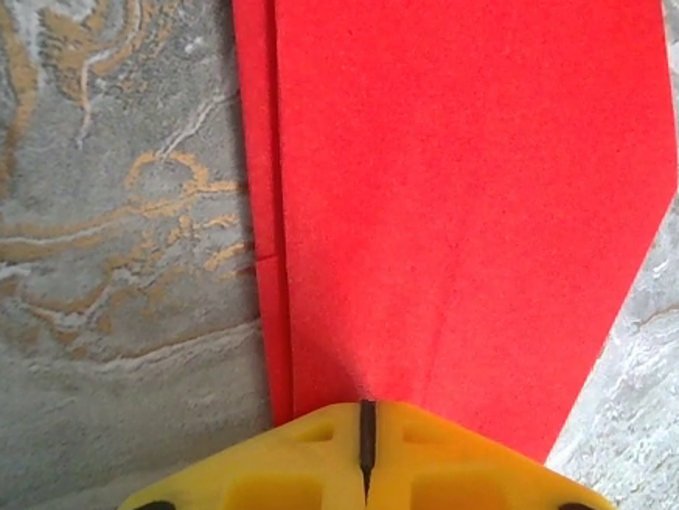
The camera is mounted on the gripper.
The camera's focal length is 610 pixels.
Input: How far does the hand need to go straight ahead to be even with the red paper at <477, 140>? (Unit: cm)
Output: Something like 2.8cm.
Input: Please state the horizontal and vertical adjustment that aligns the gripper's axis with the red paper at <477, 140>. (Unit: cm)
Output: The offset is 1.9cm right and 3.9cm up.
